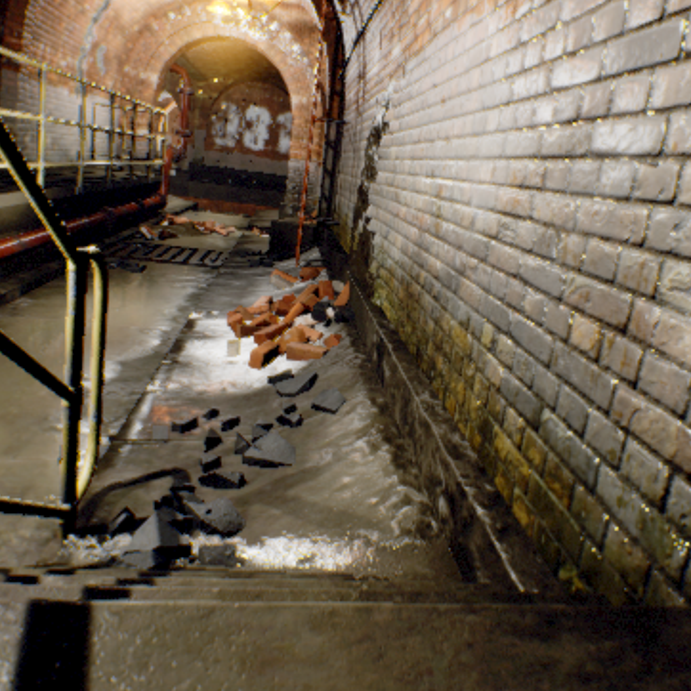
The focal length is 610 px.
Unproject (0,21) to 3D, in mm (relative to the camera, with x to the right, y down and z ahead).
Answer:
(-4400, -4177, 7763)

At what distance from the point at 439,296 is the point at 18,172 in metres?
1.73

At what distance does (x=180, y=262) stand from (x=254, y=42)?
7604 mm

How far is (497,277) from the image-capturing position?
203cm

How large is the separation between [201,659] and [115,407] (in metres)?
3.32

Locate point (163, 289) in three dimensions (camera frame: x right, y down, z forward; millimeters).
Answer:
(-2066, -679, 7113)

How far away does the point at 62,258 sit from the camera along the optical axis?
7.46m

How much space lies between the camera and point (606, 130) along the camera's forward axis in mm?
1366

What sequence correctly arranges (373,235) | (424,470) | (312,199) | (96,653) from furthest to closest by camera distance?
(312,199) > (373,235) > (424,470) > (96,653)

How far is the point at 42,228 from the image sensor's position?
6851 mm

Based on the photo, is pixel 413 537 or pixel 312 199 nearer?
pixel 413 537

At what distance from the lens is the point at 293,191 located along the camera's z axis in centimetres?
1468

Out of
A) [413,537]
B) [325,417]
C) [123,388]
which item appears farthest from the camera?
[123,388]

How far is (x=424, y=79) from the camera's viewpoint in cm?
333

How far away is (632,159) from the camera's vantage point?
49.4 inches

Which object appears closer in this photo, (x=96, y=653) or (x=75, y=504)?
(x=96, y=653)

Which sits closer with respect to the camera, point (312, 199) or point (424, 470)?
point (424, 470)

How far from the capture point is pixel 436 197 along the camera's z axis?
2.93 m

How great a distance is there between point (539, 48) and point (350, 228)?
4.82m

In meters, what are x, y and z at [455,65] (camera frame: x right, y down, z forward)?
(0.51, -1.31, 2.70)

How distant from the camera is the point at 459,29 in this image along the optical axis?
267 centimetres

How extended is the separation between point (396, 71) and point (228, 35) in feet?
36.0

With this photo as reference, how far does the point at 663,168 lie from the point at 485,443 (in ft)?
3.74
